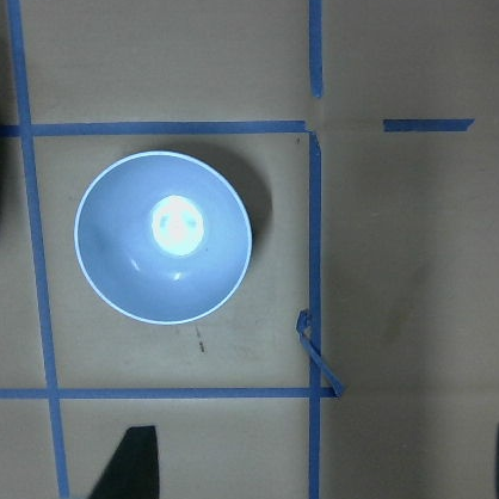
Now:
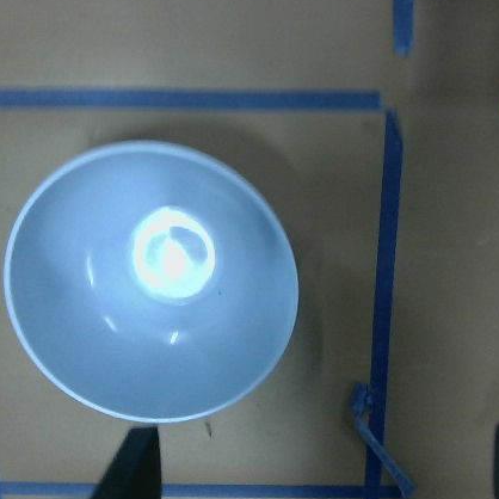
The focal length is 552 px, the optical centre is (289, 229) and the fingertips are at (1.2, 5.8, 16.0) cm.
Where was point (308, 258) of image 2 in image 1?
[263, 226]
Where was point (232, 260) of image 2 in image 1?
[213, 228]
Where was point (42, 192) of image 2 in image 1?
[96, 183]
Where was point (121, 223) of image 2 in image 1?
[143, 205]
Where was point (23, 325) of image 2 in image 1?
[85, 266]
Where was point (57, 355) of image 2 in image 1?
[105, 285]
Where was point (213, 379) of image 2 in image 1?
[202, 299]
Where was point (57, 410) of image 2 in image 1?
[100, 334]
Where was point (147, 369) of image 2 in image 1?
[160, 295]
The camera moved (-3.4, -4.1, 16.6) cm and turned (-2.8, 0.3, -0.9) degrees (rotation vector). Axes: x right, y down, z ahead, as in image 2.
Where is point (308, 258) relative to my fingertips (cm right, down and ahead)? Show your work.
In image 1: (263, 226)
Lens distortion: small
Corrected for the turn = (263, 226) rotated by (2.8, -0.3, 0.9) degrees = (260, 199)
Disparity in y = 199 - 258 = -59 px
Pixels from centre = 199 - 229 = -30 px
Depth = (focal length * move down - pixels from centre * move ahead) / disparity = (552 * (-4.1) - (-30) * 16.6) / (-59) = (-2263.2 - (-498)) / (-59) = -1765.2 / (-59) = 29.9 cm
Right of the camera = (x - centre x) * depth / focal length = (308 - 289) * 29.9 / 552 = 1.0 cm
Down from the camera = (y - centre y) * depth / focal length = (258 - 229) * 29.9 / 552 = 1.6 cm
From the fingertips = (right, down, depth) - fingertips = (1.0, 1.6, 29.9) - (1.2, 5.8, 16.0) = (-0.2, -4.2, 13.9) cm
Between the fingers? no
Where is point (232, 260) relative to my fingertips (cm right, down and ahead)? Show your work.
In image 1: (213, 228)
Lens distortion: small
Corrected for the turn = (213, 228) rotated by (2.8, -0.3, 0.9) degrees = (210, 200)
Disparity in y = 200 - 260 = -60 px
Pixels from centre = 200 - 229 = -29 px
Depth = (focal length * move down - pixels from centre * move ahead) / disparity = (552 * (-4.1) - (-29) * 16.6) / (-60) = (-2263.2 - (-481.4)) / (-60) = -1781.8 / (-60) = 29.7 cm
Right of the camera = (x - centre x) * depth / focal length = (232 - 289) * 29.7 / 552 = -3.1 cm
Down from the camera = (y - centre y) * depth / focal length = (260 - 229) * 29.7 / 552 = 1.7 cm
From the fingertips = (right, down, depth) - fingertips = (-3.1, 1.7, 29.7) - (1.2, 5.8, 16.0) = (-4.3, -4.1, 13.7) cm
Between the fingers? no
